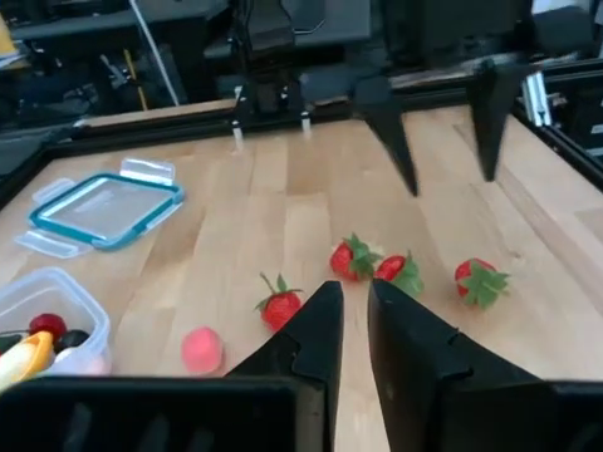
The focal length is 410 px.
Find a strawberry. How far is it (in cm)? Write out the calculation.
Pixel: (481, 281)
Edge pixels: (456, 270), (498, 295)
Span in the image = √((498 - 456)² + (295 - 270)²) = 49 px
Physical span ≈ 3.5 cm
Depth = focal length · physical span / span in the image = 410 · 3.5 / 49 = 29.3 cm
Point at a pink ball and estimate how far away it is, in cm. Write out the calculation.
Pixel: (202, 345)
Edge pixels: (181, 350), (221, 350)
Span in the image = 221 - 181 = 40 px
Physical span ≈ 2.8 cm
Depth = focal length · physical span / span in the image = 410 · 2.8 / 40 = 28.7 cm
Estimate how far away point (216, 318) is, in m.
0.336
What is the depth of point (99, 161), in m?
0.618
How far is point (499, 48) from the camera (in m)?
0.271
